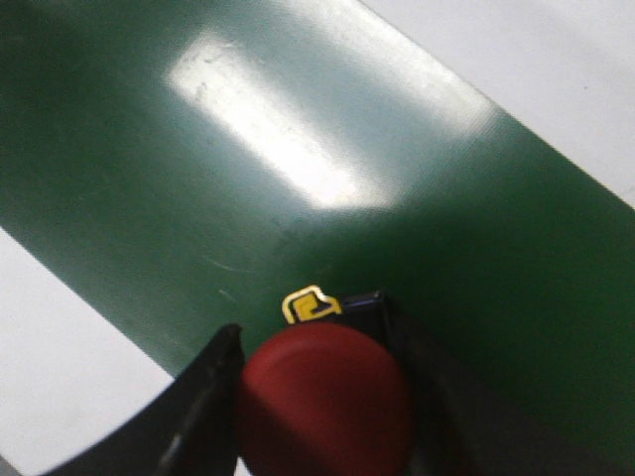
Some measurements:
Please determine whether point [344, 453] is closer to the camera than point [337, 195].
Yep

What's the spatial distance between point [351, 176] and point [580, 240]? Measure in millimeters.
79mm

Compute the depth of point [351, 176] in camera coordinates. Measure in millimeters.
172mm

